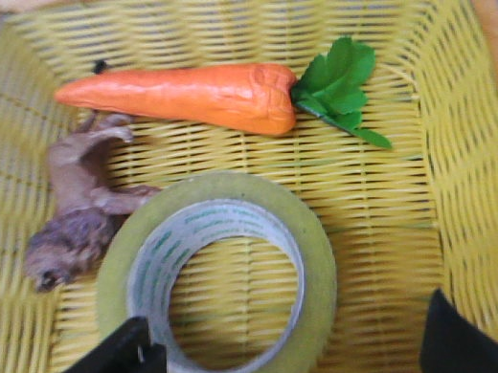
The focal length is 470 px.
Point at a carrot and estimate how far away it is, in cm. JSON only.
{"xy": [237, 96], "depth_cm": 26.3}
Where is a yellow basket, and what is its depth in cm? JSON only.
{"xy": [457, 210], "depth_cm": 25.4}
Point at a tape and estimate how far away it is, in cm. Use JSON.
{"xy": [208, 208], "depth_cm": 23.6}
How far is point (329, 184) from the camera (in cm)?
28.2
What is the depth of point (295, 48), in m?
0.288
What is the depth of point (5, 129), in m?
0.259
